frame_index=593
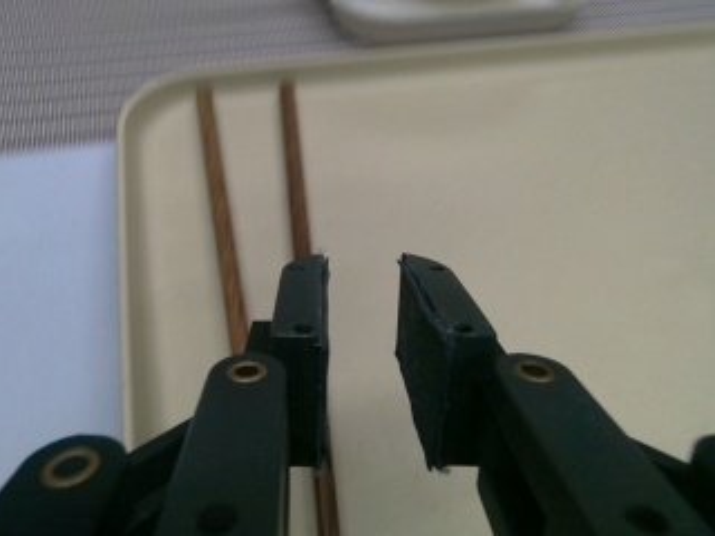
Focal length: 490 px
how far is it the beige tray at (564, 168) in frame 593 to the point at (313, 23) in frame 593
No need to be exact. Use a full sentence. Measured in 3D, the distance from the beige tray at (564, 168) in frame 593 to the point at (313, 23) in frame 593 is 15cm.
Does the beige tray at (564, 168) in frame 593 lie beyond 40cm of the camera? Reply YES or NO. NO
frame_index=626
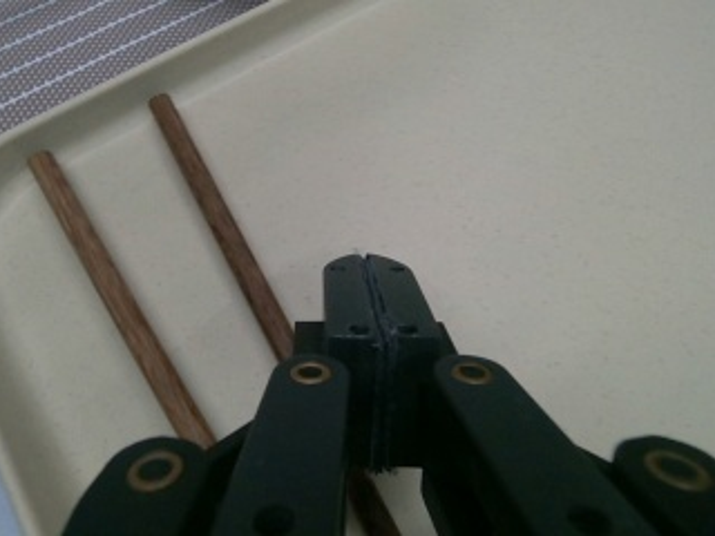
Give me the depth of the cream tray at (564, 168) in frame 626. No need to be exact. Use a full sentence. The z-distance from the camera to the cream tray at (564, 168) in frame 626 is 14cm.
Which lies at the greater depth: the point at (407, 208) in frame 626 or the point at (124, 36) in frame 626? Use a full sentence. Of the point at (407, 208) in frame 626 and the point at (124, 36) in frame 626, the one farther from the camera is the point at (124, 36) in frame 626.
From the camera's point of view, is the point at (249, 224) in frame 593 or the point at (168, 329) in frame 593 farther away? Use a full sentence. Of the point at (168, 329) in frame 593 and the point at (249, 224) in frame 593, the one with the larger depth is the point at (249, 224) in frame 593.
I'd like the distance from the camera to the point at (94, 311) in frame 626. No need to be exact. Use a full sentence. The point at (94, 311) in frame 626 appears at a camera distance of 11cm.
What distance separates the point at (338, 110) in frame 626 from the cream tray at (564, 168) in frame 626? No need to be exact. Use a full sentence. The distance separating the point at (338, 110) in frame 626 and the cream tray at (564, 168) in frame 626 is roughly 7cm.
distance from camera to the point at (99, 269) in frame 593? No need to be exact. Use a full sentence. The camera is separated from the point at (99, 269) in frame 593 by 16cm.
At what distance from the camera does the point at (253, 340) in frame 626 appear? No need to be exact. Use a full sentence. The point at (253, 340) in frame 626 is at a depth of 11cm.
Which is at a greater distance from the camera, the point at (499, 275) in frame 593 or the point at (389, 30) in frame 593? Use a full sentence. Between the point at (499, 275) in frame 593 and the point at (389, 30) in frame 593, the more distant from the lens is the point at (389, 30) in frame 593.
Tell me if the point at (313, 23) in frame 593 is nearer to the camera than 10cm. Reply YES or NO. NO
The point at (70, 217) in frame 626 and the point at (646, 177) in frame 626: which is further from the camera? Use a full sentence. When the point at (70, 217) in frame 626 and the point at (646, 177) in frame 626 are compared by camera distance, the farther is the point at (646, 177) in frame 626.
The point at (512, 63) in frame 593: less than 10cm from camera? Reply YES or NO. NO
